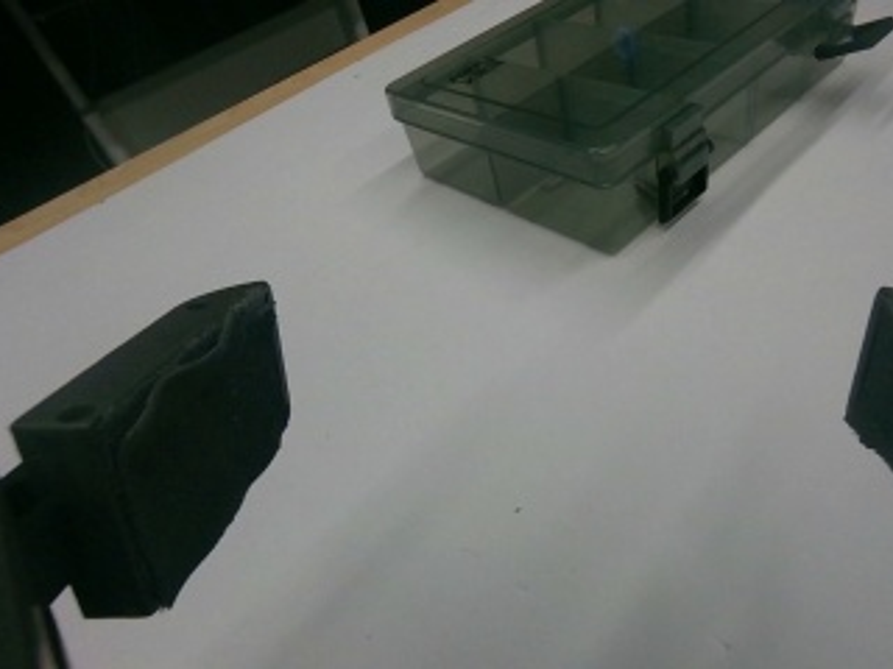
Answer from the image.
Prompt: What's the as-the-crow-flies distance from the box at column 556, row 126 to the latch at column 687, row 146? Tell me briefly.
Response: They're about 4.9cm apart.

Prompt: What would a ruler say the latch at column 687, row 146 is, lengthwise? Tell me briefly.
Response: It measures roughly 4.1cm.

